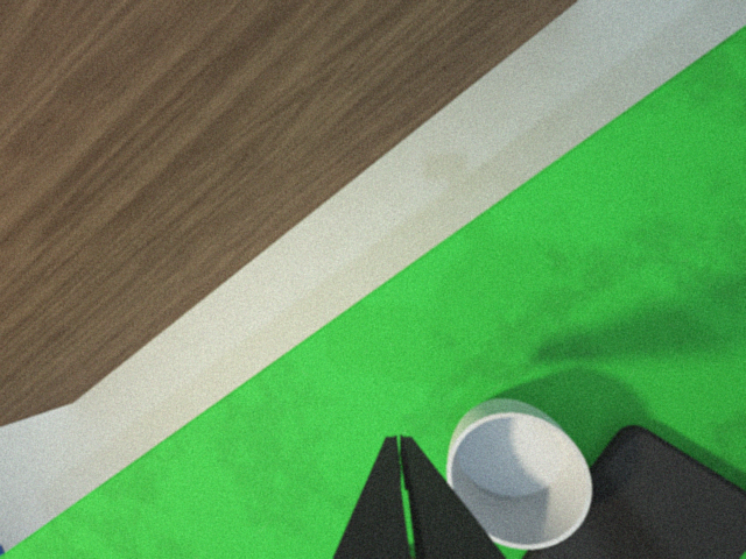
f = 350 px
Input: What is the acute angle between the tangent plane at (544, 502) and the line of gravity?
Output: 11°
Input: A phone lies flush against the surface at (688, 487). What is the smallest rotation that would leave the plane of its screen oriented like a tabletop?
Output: 0°
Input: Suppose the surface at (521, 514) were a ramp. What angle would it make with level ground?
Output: 81°
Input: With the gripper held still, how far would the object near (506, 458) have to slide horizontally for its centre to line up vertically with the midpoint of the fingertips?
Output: 6 centimetres
